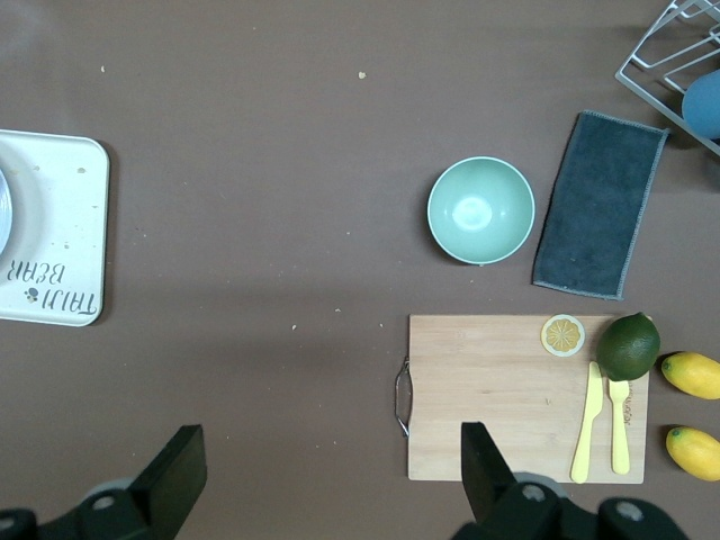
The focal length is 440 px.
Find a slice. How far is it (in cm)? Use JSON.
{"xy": [564, 332], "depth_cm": 58.5}
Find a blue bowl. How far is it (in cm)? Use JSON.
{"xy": [480, 205], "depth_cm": 57.5}
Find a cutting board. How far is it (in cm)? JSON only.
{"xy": [480, 368], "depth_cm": 59.4}
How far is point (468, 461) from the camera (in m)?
0.14
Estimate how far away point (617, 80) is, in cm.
57.0
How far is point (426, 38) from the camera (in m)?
0.57
